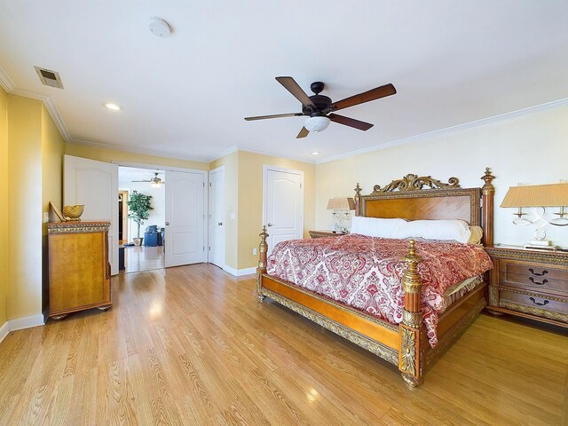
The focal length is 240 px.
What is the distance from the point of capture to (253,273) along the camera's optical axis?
180 inches

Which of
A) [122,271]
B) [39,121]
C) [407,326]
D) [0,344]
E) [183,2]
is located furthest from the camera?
[122,271]

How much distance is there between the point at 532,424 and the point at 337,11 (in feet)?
8.68

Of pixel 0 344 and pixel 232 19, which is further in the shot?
pixel 0 344

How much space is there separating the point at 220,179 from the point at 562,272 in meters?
5.00

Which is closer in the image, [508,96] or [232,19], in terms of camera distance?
[232,19]

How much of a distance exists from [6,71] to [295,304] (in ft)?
11.1

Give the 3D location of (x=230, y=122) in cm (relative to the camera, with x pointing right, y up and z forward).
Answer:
(-71, 121, 323)

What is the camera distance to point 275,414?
1.46 meters

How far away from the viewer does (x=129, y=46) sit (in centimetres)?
178

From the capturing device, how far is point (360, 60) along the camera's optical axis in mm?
1936

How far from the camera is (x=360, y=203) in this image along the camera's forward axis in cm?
455

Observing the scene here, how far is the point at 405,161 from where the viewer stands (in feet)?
13.2

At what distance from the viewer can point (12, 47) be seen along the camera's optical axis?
5.90ft

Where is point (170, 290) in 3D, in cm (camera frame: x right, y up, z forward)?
(-168, -116, 362)

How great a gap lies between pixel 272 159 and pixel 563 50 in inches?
151

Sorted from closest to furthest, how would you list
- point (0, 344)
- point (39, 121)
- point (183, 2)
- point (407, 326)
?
point (183, 2)
point (407, 326)
point (0, 344)
point (39, 121)

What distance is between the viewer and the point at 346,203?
4.60 meters

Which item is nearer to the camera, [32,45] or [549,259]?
[32,45]

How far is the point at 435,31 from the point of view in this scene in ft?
5.31

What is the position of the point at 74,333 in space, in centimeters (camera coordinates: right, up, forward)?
(-205, -118, 238)

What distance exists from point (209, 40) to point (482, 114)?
3236 mm

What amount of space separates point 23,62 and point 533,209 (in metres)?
5.25
